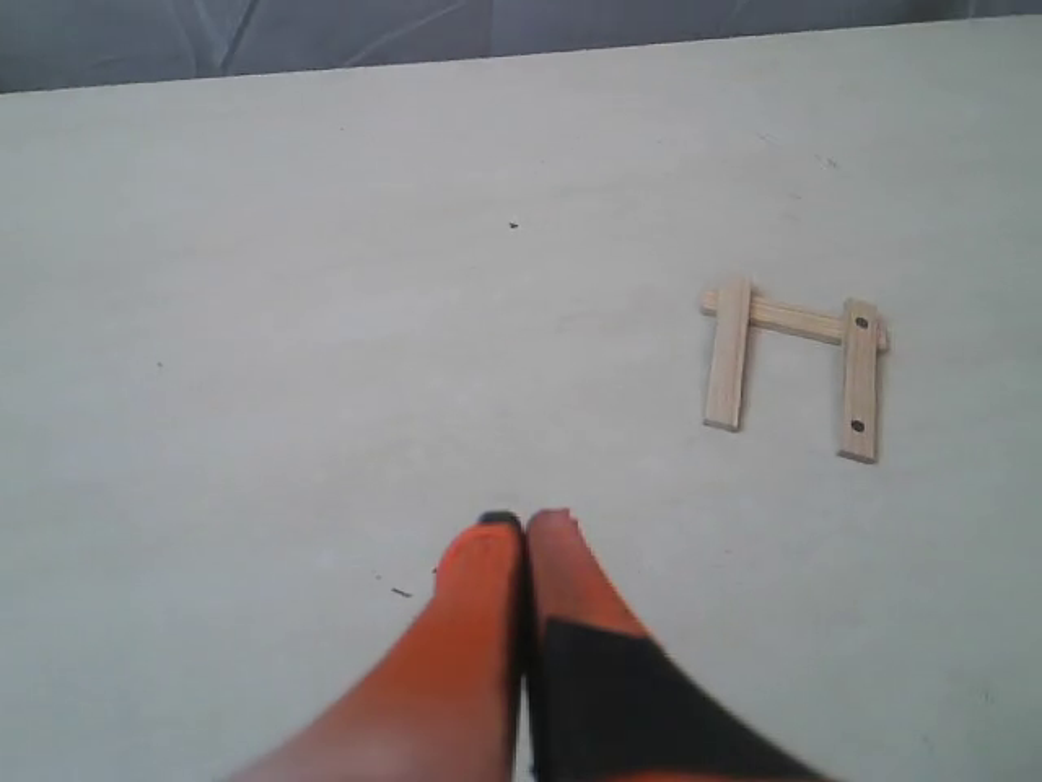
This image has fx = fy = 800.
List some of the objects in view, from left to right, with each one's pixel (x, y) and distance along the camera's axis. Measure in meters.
wooden stick: [735, 298]; 0.471 m
wooden stick: [783, 318]; 0.478 m
wooden stick: [860, 318]; 0.485 m

